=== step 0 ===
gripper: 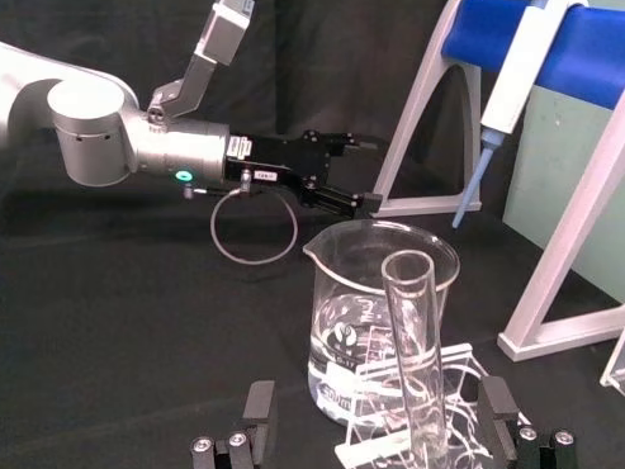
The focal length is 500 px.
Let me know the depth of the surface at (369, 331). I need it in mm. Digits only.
290
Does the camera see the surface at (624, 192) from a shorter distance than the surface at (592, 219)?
No.
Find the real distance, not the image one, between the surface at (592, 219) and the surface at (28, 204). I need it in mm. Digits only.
596
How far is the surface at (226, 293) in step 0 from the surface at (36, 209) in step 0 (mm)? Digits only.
282
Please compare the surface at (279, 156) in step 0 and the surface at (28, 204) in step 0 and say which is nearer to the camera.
surface at (279, 156) in step 0
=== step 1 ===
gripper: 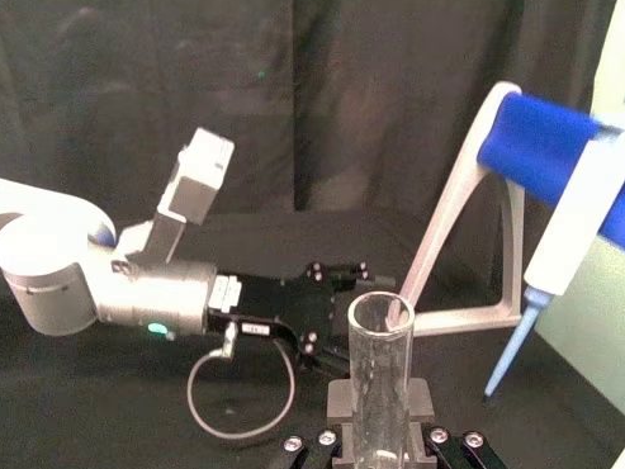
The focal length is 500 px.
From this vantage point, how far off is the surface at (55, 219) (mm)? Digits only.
377
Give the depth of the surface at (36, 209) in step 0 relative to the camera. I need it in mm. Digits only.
593
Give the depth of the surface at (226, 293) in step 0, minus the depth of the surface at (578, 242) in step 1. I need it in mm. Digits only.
152
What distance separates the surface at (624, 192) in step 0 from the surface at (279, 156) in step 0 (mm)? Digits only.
645
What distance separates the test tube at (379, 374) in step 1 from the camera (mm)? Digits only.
131
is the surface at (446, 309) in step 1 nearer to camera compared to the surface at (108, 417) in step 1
No.
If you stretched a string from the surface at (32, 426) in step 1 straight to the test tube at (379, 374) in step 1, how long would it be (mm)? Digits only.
398
